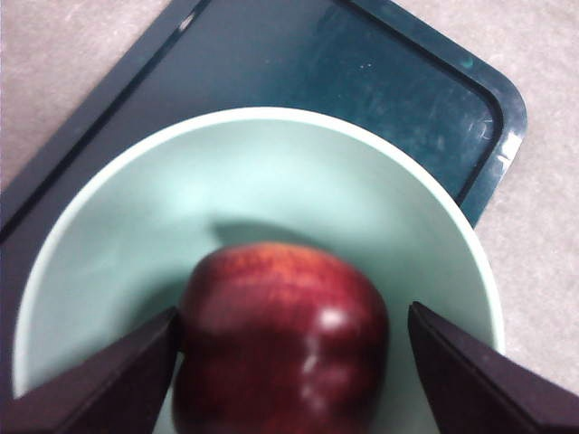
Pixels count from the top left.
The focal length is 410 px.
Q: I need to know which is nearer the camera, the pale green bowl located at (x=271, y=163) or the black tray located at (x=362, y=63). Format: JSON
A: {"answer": "pale green bowl"}
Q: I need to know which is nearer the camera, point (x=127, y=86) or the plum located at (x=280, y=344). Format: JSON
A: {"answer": "plum located at (x=280, y=344)"}
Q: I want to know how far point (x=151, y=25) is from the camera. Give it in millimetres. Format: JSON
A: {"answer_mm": 178}
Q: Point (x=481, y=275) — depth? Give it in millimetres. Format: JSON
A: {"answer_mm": 112}
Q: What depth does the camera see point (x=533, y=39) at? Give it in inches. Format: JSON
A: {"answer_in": 8}
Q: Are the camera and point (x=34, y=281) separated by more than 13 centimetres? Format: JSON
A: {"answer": false}
